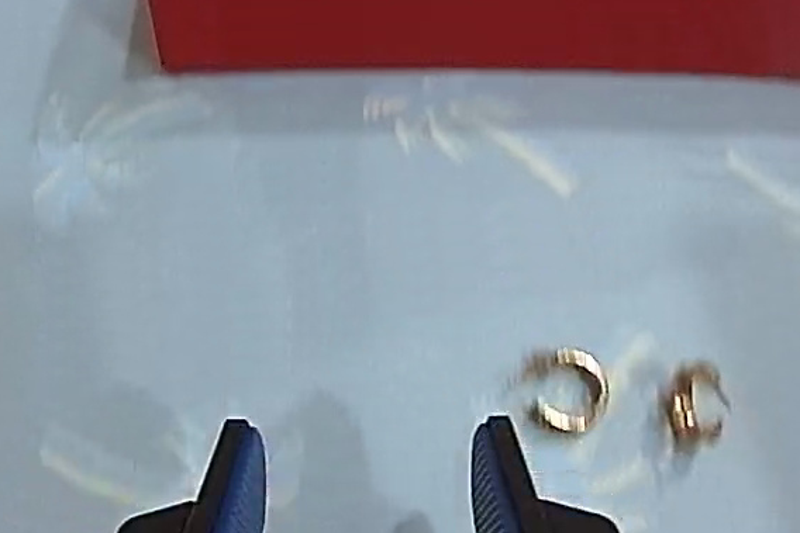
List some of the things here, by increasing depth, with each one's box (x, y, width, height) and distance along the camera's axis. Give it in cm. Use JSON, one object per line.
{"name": "gold ring", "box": [663, 361, 67, 92], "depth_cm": 16.6}
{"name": "gold ring", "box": [521, 347, 89, 89], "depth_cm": 17.6}

